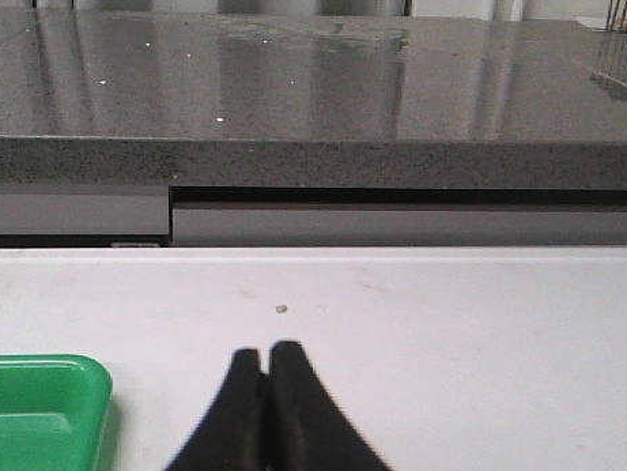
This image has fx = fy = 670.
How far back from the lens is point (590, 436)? That's 39.6 cm.
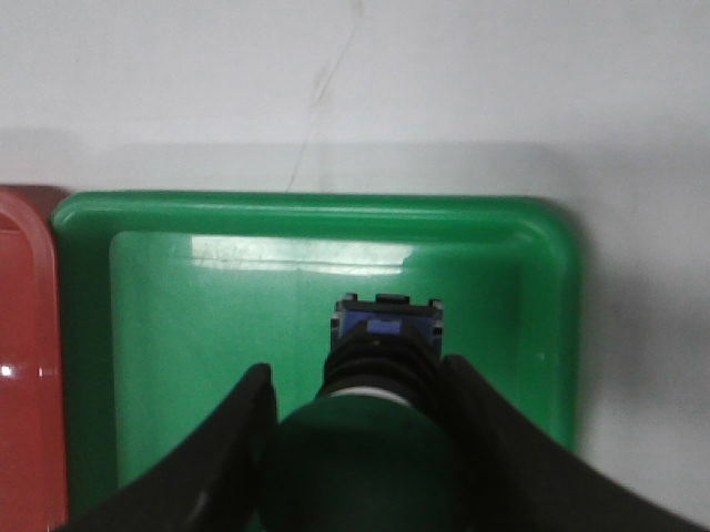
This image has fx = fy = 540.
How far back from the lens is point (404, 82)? That's 25.6 cm.
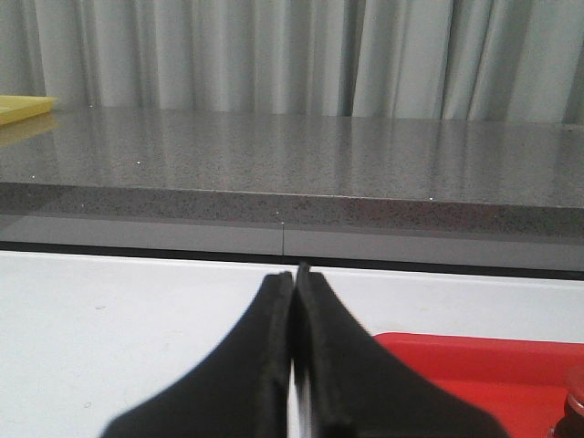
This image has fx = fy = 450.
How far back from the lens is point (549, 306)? That's 50.2 cm.
